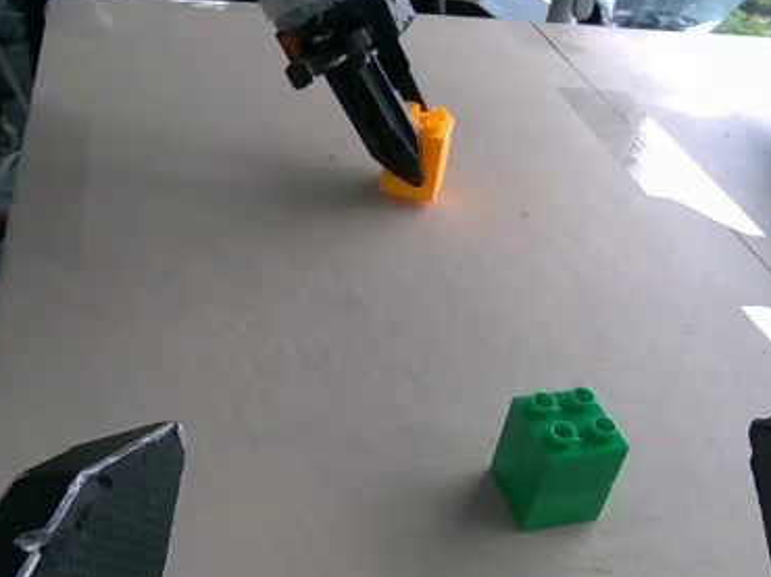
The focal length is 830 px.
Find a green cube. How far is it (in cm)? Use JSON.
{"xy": [559, 457], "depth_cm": 25.5}
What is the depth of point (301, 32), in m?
0.375
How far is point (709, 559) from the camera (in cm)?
27.4
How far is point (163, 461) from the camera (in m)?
0.097
